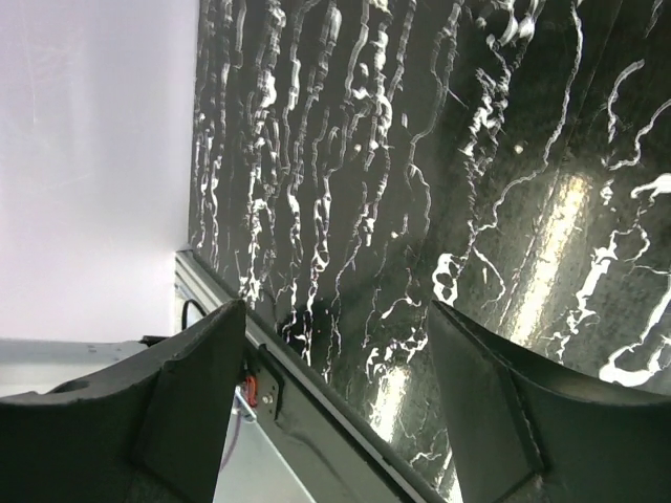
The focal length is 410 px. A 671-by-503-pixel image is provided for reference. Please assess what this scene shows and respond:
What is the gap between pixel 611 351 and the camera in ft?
0.778

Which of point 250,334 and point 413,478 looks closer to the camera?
point 413,478

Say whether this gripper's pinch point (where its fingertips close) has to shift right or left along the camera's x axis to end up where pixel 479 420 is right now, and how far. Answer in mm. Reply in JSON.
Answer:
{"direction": "right", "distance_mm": 35}

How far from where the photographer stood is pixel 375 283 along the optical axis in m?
0.384

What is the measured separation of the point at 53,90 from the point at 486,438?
726mm

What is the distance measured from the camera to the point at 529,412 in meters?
0.070

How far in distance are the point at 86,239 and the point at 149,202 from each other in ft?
0.395

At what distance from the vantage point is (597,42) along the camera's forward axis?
0.227 metres

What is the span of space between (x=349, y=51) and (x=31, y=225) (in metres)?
0.583

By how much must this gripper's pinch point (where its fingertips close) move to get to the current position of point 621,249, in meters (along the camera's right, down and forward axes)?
(0.160, -0.023, 0.079)

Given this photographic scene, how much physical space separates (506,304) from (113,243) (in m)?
0.689

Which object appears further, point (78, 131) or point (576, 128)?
point (78, 131)

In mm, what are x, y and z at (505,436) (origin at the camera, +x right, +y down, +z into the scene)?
(33, 36, 81)

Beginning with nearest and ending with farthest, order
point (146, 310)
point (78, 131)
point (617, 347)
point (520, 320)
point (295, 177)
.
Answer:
point (617, 347), point (520, 320), point (295, 177), point (78, 131), point (146, 310)

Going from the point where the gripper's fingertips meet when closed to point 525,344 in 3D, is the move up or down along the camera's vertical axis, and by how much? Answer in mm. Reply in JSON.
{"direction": "down", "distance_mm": 41}

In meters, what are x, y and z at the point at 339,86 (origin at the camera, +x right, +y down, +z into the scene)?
(0.000, -0.163, 0.394)

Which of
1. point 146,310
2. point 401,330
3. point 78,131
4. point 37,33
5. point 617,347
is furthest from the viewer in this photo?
point 146,310

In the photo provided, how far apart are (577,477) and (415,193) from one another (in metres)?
0.290

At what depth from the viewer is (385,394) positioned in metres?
0.390

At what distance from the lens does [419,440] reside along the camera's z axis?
0.362 metres

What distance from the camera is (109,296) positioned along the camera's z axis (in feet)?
2.515

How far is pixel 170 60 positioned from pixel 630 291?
2.286ft

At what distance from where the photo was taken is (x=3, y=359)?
1.270 feet

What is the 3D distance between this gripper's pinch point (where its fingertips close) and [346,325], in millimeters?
280

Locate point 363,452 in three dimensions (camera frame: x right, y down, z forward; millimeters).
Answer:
(25, 207, 430)

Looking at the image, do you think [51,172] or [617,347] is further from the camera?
[51,172]

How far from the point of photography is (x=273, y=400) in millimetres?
548
